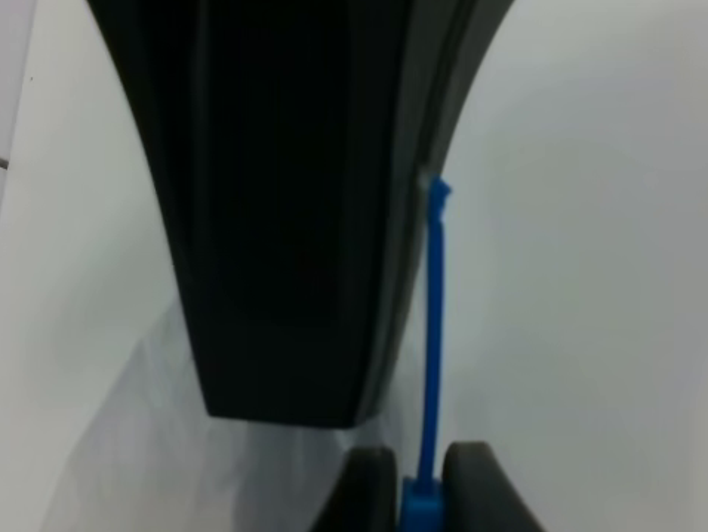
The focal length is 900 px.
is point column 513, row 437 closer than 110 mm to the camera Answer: nope
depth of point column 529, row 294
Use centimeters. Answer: roughly 23.9 cm
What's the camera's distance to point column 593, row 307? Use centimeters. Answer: roughly 22.7 cm
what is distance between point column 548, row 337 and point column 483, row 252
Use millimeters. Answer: roughly 33 mm
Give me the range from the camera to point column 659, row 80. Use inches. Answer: roughly 9.2 in
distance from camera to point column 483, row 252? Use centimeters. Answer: roughly 25.2 cm
